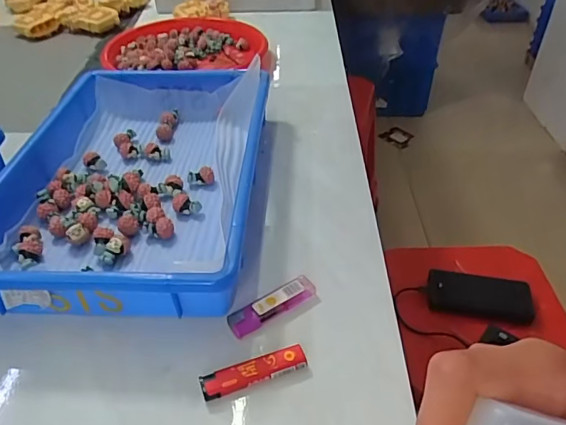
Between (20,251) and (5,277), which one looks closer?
(5,277)

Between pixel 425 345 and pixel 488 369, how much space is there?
1.908 ft

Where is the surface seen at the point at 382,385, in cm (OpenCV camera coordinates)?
(7.3, 12.7, 35.2)

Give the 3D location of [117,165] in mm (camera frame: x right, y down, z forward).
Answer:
(-196, -56, 572)

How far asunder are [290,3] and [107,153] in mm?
562

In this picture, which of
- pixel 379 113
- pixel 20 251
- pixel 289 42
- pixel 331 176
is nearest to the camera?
pixel 20 251

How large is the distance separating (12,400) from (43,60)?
2.588 feet

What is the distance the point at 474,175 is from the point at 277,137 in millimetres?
1556

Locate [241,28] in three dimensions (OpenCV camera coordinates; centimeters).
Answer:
(-7.4, -32.8, 85.5)

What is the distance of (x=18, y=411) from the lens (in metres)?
0.343

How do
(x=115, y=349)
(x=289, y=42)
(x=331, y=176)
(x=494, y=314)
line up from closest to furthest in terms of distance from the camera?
(x=115, y=349)
(x=331, y=176)
(x=494, y=314)
(x=289, y=42)

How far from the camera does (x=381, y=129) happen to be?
2098 mm

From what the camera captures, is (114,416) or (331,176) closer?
(114,416)

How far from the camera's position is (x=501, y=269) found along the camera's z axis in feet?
2.691

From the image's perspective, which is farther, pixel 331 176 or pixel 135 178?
pixel 331 176

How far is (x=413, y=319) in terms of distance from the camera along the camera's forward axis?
2.468ft

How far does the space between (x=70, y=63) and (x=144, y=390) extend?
0.789 meters

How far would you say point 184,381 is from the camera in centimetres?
36.0

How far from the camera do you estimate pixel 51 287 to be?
36.2cm

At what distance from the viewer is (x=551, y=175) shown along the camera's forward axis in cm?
190.3

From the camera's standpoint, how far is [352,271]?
0.449m

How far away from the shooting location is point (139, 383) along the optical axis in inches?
14.27

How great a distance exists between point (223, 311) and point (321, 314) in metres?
0.081
